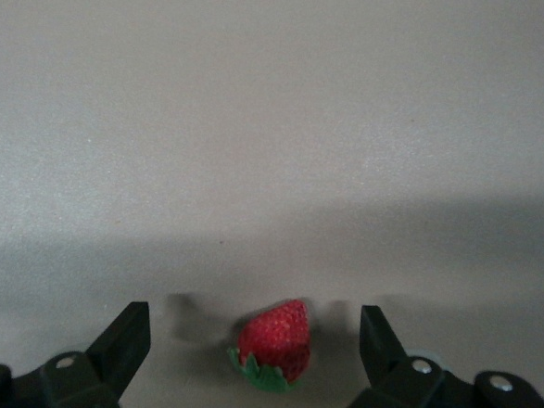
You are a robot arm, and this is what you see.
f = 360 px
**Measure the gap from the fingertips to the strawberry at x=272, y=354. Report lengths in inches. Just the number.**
0.8

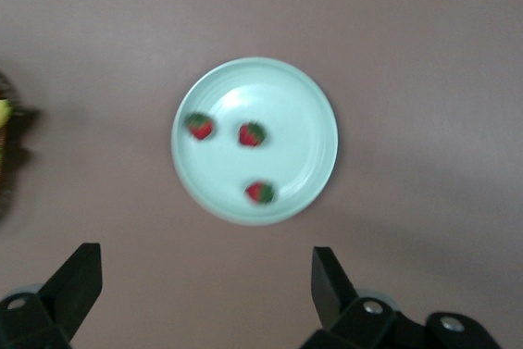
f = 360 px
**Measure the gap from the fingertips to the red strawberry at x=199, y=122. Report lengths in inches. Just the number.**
11.3

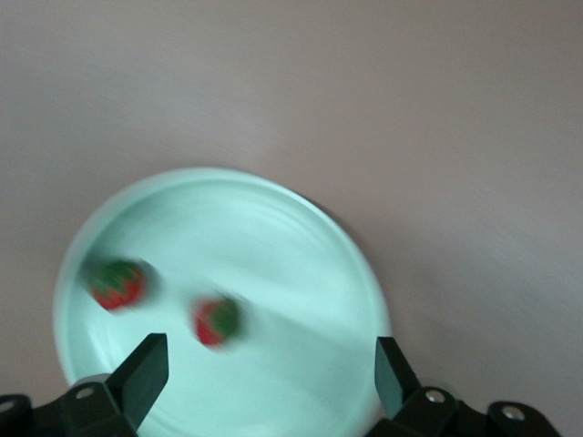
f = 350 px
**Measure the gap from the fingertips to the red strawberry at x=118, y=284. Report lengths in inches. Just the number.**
4.3

